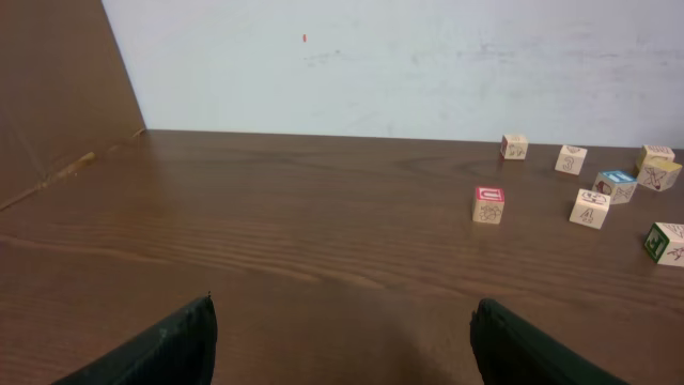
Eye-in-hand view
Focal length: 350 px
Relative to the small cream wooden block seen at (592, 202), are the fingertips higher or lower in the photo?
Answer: lower
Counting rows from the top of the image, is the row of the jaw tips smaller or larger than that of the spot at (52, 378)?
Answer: smaller
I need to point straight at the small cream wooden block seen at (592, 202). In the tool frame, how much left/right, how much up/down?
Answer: right: 26.7 centimeters / down: 10.0 centimeters
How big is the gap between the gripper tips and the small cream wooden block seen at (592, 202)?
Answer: approximately 38.4 centimeters
